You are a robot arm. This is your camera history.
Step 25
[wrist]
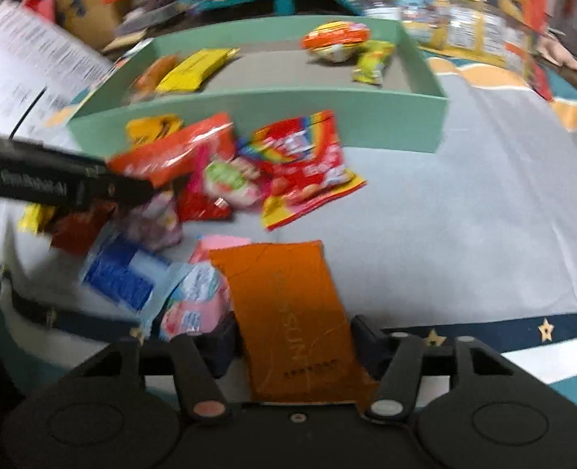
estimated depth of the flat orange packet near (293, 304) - 14.1 cm
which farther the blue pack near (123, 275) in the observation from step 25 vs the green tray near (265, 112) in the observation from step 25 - the green tray
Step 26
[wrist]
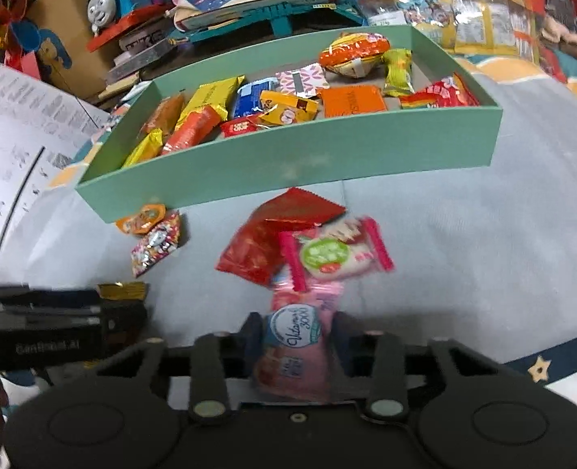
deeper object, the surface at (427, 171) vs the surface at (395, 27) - the surface at (395, 27)
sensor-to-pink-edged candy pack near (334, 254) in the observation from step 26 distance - 18.4 cm
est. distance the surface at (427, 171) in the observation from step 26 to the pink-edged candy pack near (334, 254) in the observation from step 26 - 11.1 cm
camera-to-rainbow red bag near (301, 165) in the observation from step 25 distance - 20.5 cm
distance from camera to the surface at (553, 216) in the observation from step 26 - 16.5 cm
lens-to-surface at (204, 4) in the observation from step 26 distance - 44.7 cm
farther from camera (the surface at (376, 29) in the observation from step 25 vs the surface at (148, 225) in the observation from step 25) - the surface at (376, 29) in the observation from step 25
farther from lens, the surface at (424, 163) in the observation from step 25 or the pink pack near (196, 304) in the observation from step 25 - the surface at (424, 163) in the observation from step 25
